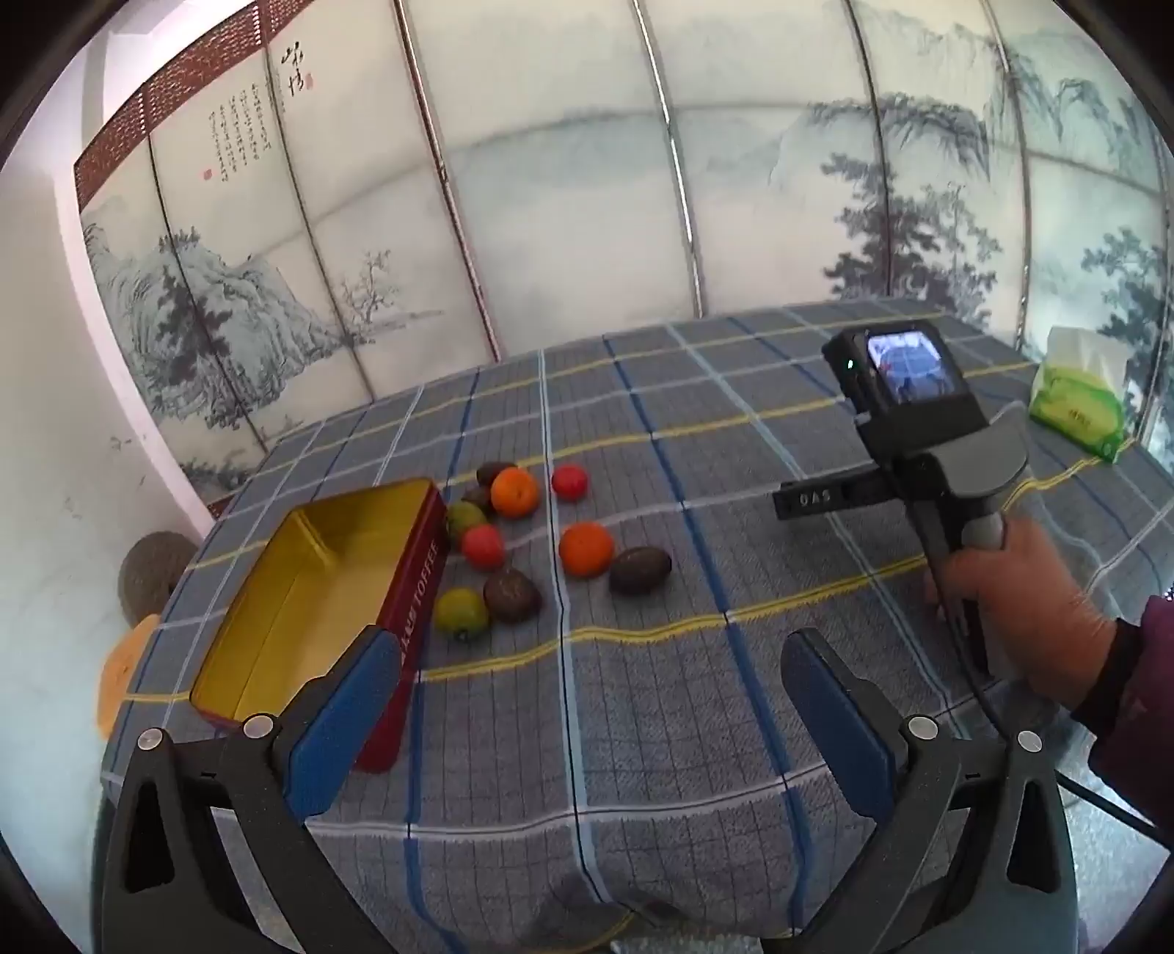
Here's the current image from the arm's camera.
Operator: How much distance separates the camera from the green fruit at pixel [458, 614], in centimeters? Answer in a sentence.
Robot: In camera coordinates, the green fruit at pixel [458, 614] has a depth of 27.0 cm.
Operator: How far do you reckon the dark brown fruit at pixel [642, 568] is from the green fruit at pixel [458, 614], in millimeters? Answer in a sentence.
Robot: A straight line from the dark brown fruit at pixel [642, 568] to the green fruit at pixel [458, 614] would be 120 mm long.
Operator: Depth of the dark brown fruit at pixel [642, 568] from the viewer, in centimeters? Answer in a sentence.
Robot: The range from the camera to the dark brown fruit at pixel [642, 568] is 27.9 cm.
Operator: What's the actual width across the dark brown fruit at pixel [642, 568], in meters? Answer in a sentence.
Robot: The estimated width of the dark brown fruit at pixel [642, 568] is 0.039 m.
